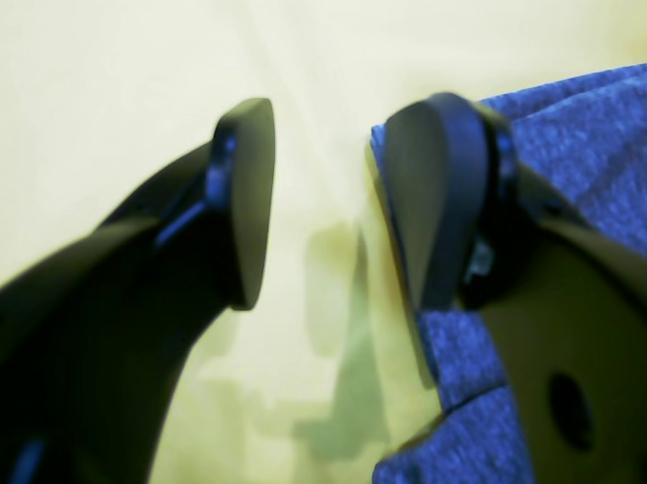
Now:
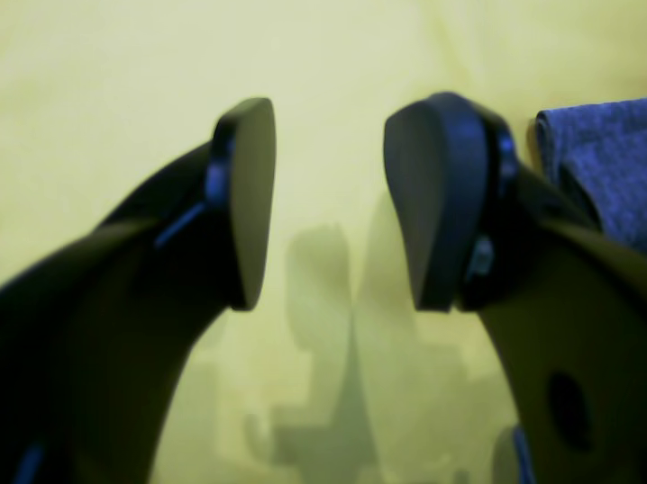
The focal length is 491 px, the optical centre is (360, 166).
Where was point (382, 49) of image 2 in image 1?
[207, 84]
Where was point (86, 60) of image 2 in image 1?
out of view
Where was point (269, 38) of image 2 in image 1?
[88, 86]
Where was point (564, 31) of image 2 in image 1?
[391, 43]
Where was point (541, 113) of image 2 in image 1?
[373, 131]
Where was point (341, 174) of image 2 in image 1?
hidden
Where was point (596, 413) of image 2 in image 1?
on the gripper
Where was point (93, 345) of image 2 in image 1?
on the gripper
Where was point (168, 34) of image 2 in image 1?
out of view
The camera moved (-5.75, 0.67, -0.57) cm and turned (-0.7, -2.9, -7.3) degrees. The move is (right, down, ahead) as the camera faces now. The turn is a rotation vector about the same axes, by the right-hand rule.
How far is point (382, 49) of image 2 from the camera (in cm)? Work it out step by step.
Match in image 1: (207, 84)
Lens distortion: small
With the camera's turn undone = (207, 84) rotated by (0.7, 2.9, 7.3) degrees = (245, 62)
Parallax in x = 245 - 382 = -137 px
Pixels from centre = 245 - 360 = -115 px
Depth = (focal length × move right - pixels from centre × move ahead) / parallax = (491 × (-5.75) - (-115) × (-0.57)) / (-137) = (-2823.25 - 65.55) / (-137) = -2888.8 / (-137) = 21.1 cm
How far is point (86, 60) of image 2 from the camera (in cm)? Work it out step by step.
Match in image 1: out of view, so can't triangulate
Estimated depth ≈ 21.1 cm
